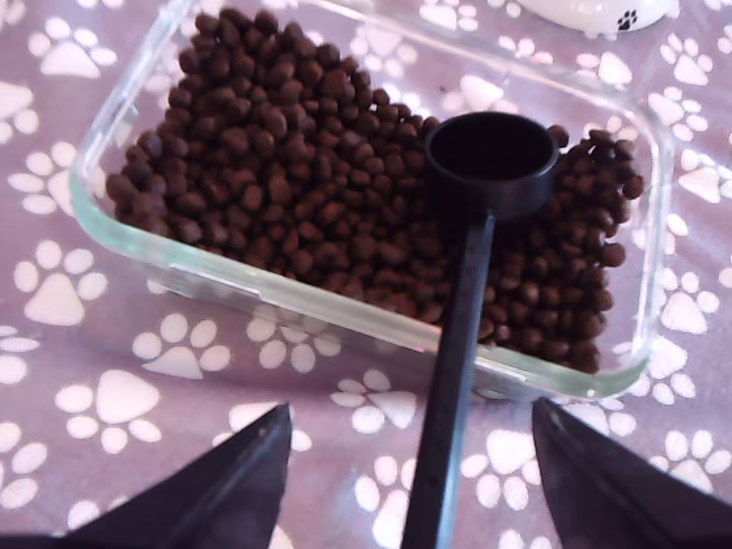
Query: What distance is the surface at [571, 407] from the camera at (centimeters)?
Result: That's 22.3 cm.
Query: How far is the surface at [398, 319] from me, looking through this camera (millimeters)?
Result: That's 173 mm.
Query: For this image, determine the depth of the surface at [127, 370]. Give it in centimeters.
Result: The surface at [127, 370] sits about 20.5 cm away.
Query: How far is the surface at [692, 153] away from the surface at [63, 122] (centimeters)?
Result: Straight line: 28.9 cm.
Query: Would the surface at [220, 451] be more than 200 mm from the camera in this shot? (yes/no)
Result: no
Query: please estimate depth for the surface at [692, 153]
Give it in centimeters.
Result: Estimated at 29.2 cm.
